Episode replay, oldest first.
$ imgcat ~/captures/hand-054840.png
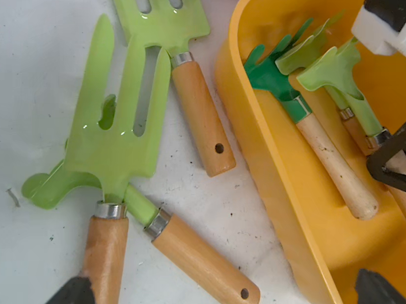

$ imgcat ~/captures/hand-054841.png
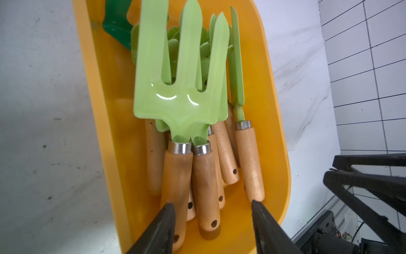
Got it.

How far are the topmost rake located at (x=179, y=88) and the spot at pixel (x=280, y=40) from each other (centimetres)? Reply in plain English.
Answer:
Approximately 30.0 centimeters.
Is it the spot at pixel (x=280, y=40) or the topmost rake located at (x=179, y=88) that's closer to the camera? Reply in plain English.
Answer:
I'd say the topmost rake located at (x=179, y=88).
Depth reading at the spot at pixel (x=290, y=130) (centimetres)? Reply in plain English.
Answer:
It's about 29.8 centimeters away.
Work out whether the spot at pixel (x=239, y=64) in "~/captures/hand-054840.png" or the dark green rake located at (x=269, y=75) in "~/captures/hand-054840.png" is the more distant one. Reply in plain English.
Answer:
Probably the dark green rake located at (x=269, y=75) in "~/captures/hand-054840.png".
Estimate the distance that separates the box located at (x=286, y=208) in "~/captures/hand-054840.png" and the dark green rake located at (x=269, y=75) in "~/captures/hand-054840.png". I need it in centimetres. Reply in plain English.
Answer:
approx 10.5 centimeters
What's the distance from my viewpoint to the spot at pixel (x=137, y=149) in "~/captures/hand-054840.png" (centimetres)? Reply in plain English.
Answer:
Somewhere near 22.3 centimeters.
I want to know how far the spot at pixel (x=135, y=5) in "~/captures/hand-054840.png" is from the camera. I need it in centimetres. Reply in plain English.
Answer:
The depth is 23.8 centimeters.
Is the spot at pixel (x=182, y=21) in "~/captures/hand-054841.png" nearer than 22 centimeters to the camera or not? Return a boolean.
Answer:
True
